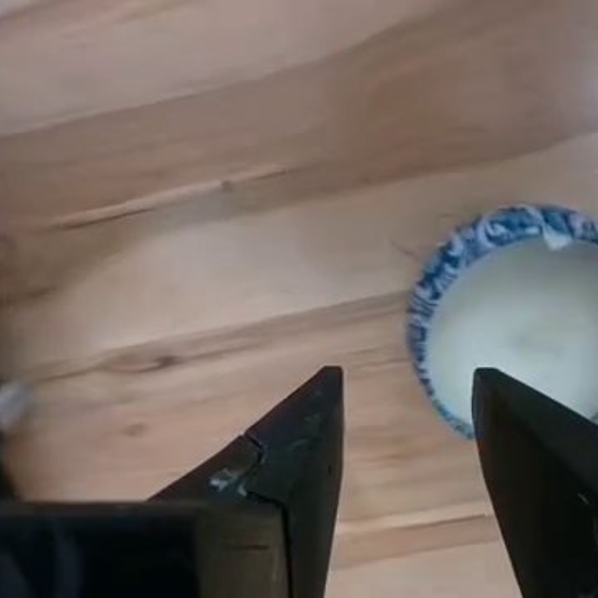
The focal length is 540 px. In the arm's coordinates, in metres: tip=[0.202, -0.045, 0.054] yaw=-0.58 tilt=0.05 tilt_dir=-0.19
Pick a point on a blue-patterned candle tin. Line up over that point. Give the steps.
Blue-patterned candle tin: pixel (515, 223)
Going straight down, the gripper lands at: (381, 301)
Gap right in the picture: about 0.029 m
Gap up in the picture: about 0.031 m
Picture right, in the arm's axes = (cos(yaw), sin(yaw)) = (cos(-0.58), sin(-0.58)) = (0.836, -0.548)
Picture up, in the arm's axes = (-sin(yaw), cos(yaw)) = (0.548, 0.836)
Move = gap right * picture right + gap up * picture up = 0.029 * (0.836, -0.548) + 0.031 * (0.548, 0.836) = (0.041, 0.010) m
Goal = tip + move = (0.202, -0.045) + (0.041, 0.010) = (0.243, -0.035) m
Length of the move = sqrt(0.041^2 + 0.010^2) = 0.042 m
Lined up already (within 0.02 m)? 0.042 >= 0.02, so no
